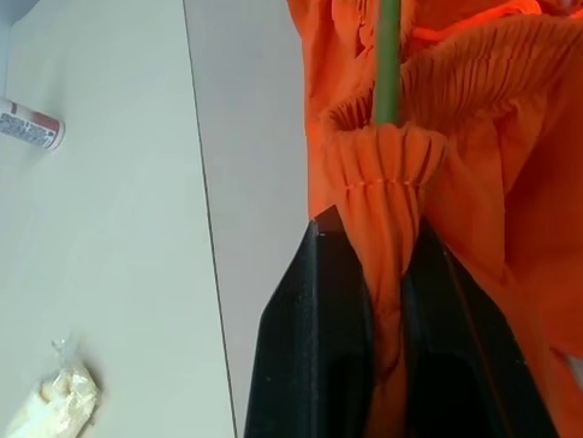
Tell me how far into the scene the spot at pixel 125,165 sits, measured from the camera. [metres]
0.465
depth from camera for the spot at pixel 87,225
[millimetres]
479
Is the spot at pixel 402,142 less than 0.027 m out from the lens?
no
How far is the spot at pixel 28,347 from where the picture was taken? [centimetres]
48.5
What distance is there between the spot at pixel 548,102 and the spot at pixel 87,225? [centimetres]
45.4
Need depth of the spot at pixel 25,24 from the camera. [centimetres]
76.5
